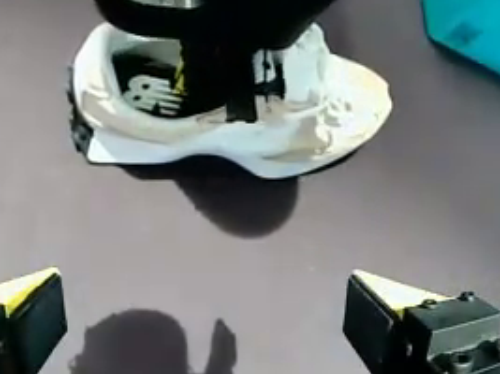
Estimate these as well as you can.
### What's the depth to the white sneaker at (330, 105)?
Roughly 0.305 metres.

